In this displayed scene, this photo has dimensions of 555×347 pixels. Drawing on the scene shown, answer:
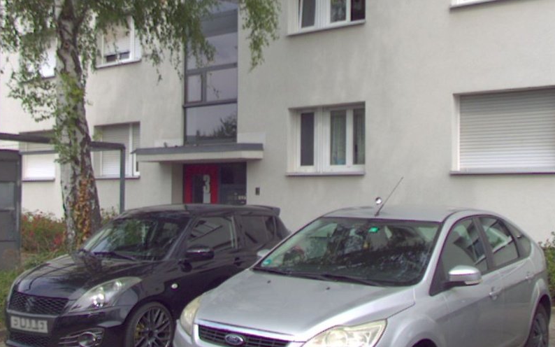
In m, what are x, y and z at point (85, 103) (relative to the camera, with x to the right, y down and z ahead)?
(-2.39, -0.84, 8.51)

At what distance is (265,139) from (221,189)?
1.82 metres

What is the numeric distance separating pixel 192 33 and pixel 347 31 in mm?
2974

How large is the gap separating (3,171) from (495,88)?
880cm

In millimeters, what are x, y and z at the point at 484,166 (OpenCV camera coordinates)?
(3432, -114, 11978)

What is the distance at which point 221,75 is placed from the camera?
17454mm

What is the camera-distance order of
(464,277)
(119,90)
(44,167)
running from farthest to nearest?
(44,167) > (119,90) > (464,277)

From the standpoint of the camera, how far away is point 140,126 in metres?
16.5

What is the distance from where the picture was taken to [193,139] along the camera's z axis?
52.6 feet

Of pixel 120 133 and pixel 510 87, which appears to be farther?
pixel 120 133

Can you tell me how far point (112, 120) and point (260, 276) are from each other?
1268cm

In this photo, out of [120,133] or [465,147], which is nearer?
[465,147]

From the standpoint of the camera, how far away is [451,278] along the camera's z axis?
16.5 ft

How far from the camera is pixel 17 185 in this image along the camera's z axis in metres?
12.8

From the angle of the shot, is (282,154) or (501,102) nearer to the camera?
(501,102)

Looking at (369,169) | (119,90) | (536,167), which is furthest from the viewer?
(119,90)

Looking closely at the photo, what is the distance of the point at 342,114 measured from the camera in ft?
45.8

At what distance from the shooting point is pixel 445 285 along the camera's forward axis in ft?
16.3

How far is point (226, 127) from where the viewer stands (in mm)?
17533

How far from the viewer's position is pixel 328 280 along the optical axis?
5034 mm

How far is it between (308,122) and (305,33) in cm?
177

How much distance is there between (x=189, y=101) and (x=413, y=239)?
9.22 m

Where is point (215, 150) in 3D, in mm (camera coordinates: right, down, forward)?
(-1277, -448, 14144)
